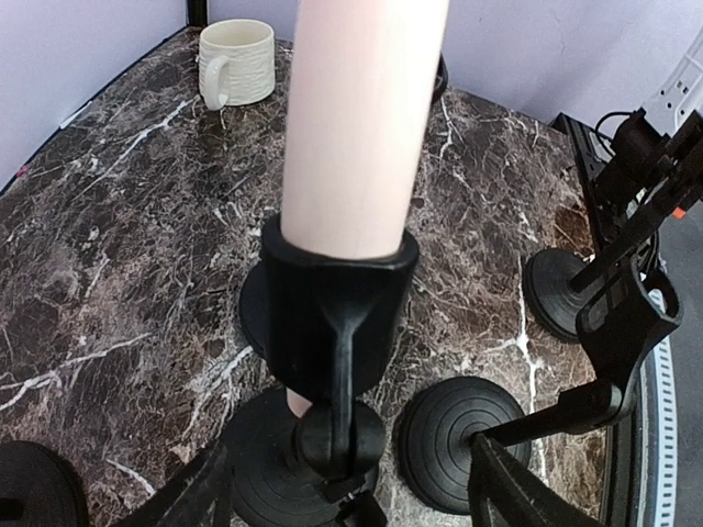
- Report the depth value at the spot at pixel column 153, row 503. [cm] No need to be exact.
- 6 centimeters
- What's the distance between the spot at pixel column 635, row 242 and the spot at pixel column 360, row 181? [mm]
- 304 millimeters
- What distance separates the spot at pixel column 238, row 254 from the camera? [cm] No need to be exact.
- 32 centimeters
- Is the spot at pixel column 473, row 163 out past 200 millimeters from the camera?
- yep
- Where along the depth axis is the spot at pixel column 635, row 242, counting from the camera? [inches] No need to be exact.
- 10 inches
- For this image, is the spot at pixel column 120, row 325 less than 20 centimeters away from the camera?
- nope
